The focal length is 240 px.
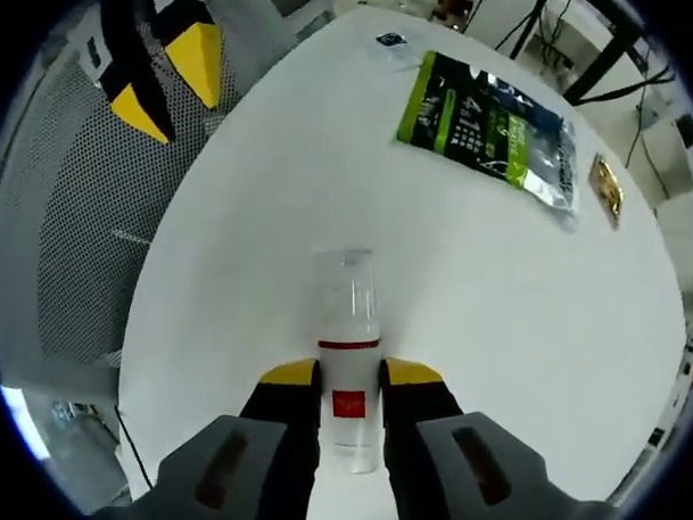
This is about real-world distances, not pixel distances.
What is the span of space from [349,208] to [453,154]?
0.077 metres

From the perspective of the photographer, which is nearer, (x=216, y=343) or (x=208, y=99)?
(x=208, y=99)

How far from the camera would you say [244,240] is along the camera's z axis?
5.57 inches

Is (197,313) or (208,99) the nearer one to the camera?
(208,99)

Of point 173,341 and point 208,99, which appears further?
point 173,341

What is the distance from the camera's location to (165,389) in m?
0.136

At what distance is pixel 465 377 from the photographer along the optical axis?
12.7 centimetres

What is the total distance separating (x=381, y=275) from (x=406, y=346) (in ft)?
0.145

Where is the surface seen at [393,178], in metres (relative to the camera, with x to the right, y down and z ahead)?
(0.028, -0.050, 0.139)

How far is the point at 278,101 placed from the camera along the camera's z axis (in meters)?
0.148

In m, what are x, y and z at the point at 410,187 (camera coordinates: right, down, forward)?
(0.039, -0.044, 0.138)

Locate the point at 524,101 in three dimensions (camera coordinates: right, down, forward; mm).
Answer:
(152, -136, 130)

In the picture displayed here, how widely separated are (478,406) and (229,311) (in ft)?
0.585

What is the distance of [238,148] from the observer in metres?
0.147

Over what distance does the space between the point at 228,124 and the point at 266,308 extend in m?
0.143

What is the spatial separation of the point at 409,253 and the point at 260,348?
0.351 feet

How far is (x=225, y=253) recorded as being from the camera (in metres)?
0.142

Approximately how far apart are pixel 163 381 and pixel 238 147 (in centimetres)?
19.7

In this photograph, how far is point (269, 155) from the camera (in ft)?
0.477

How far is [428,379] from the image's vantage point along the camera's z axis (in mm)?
84

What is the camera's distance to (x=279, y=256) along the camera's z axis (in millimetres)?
139
